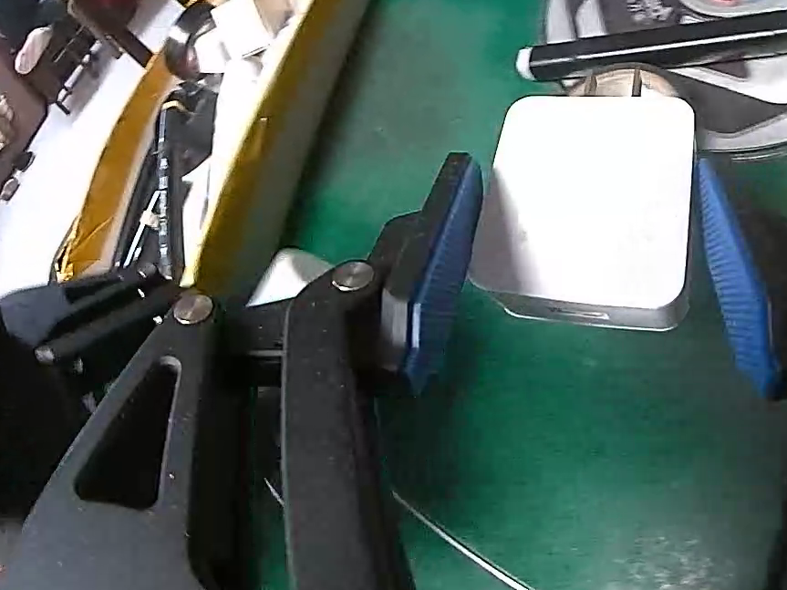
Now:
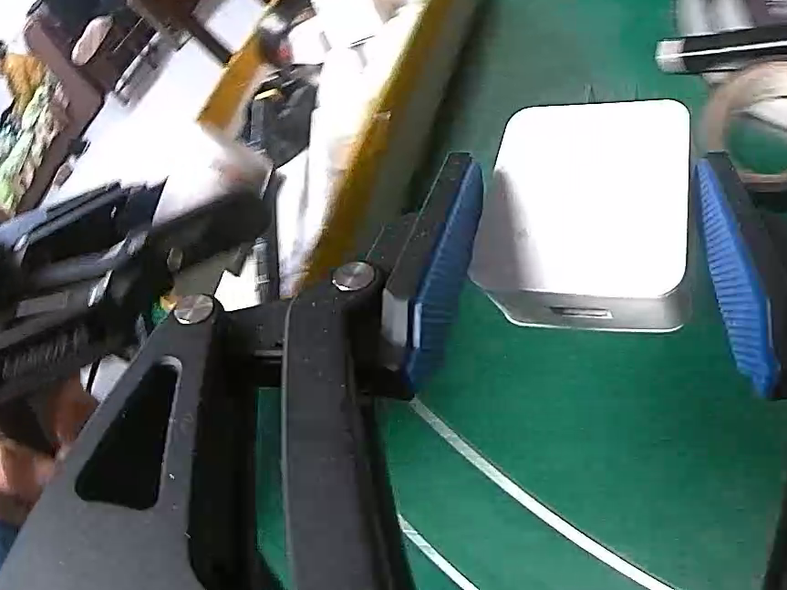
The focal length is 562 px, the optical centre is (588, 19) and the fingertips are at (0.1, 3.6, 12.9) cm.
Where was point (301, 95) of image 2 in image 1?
[204, 104]
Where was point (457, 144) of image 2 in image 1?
[338, 151]
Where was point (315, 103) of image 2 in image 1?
[215, 112]
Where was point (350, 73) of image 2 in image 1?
[244, 82]
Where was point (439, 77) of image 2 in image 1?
[322, 87]
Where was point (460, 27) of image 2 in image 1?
[343, 38]
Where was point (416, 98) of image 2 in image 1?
[296, 108]
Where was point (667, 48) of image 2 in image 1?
[525, 56]
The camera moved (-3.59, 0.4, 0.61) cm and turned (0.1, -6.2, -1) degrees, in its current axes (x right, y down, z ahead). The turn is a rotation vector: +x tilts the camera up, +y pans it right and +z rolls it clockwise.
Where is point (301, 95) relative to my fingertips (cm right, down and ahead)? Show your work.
In image 1: (204, 104)
Lens distortion: too large to triangulate
Depth ≈ 30.7 cm
Right of the camera ≈ -17.5 cm
Down from the camera ≈ 4.6 cm
From the fingertips = (right, down, depth) - fingertips = (-17.5, 4.6, 30.7) - (0.1, 3.6, 12.9) = (-17.6, 1.0, 17.8) cm
Is that point where the fingertips would close? no
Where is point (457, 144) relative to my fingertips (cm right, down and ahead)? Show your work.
In image 1: (338, 151)
Lens distortion: too large to triangulate
Depth ≈ 27.0 cm
Right of the camera ≈ -6.6 cm
Down from the camera ≈ 6.2 cm
From the fingertips = (right, down, depth) - fingertips = (-6.6, 6.2, 27.0) - (0.1, 3.6, 12.9) = (-6.7, 2.6, 14.1) cm
Is that point where the fingertips would close? no
